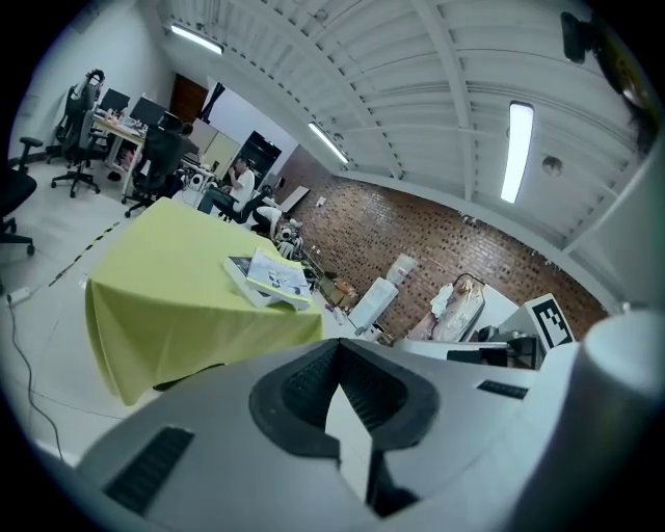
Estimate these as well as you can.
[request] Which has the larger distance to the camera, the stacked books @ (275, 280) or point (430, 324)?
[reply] Point (430, 324).
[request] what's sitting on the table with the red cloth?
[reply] the tablecloth is actually yellow-green, not red
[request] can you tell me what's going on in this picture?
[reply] a fisheye view past a dark gripper shows a room with a cloth-covered table, desks, office chairs, people in the background and a brick wall.
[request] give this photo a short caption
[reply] gripper's view of a busy workspace
